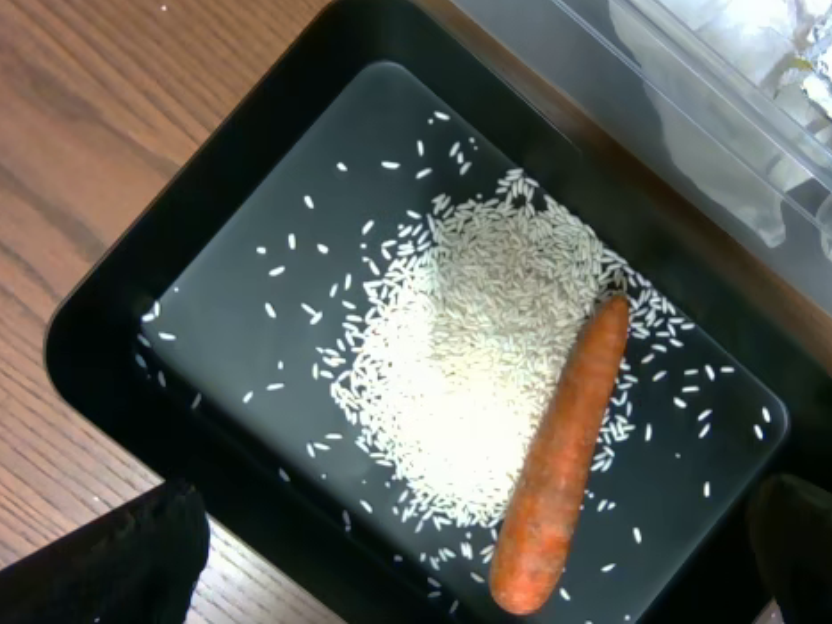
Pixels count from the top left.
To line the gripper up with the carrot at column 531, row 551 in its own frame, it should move 2.3 cm right and 11.1 cm down.
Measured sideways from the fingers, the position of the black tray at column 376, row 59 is 4.0 cm left.
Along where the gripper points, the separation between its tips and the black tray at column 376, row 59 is 19.0 cm.
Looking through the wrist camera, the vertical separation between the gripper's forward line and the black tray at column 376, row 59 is 5.8 cm up.
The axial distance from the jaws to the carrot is 8.7 cm.
